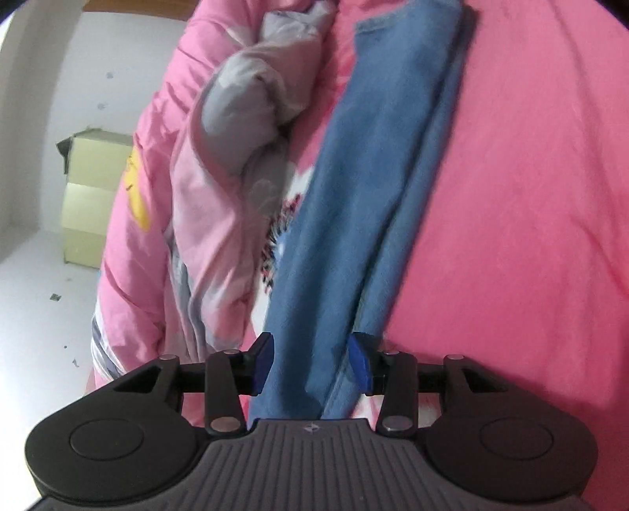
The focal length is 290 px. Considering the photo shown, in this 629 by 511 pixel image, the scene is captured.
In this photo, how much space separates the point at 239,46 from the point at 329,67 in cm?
15.8

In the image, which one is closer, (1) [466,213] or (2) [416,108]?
(1) [466,213]

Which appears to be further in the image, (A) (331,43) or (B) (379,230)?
(A) (331,43)

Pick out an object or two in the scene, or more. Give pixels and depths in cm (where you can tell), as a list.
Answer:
- sheet (531,196): 9.1 cm
- leg (354,190)

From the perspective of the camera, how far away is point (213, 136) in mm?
303

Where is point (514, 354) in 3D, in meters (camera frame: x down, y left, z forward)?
(0.032, -0.075, 0.086)

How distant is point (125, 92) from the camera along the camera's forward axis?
1678 millimetres

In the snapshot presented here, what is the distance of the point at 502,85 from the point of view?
10.5cm

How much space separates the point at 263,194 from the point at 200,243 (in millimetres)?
109

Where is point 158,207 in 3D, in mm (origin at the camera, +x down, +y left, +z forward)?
(-95, 236, 404)

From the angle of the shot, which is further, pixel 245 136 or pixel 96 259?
pixel 96 259

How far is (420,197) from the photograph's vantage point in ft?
0.49

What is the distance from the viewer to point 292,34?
317mm

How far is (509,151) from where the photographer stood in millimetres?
102

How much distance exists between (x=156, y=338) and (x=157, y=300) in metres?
0.07

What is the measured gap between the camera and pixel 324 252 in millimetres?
193

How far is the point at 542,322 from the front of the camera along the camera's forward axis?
0.259ft

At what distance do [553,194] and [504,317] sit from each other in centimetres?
5.2
